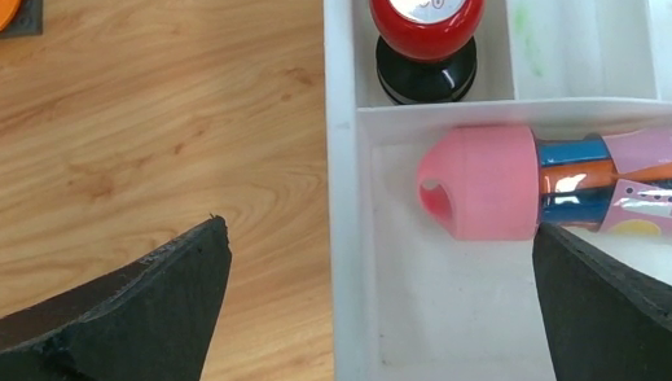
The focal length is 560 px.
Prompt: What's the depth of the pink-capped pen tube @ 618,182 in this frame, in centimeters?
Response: 18.0

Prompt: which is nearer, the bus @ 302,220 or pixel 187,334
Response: Bus not visible.

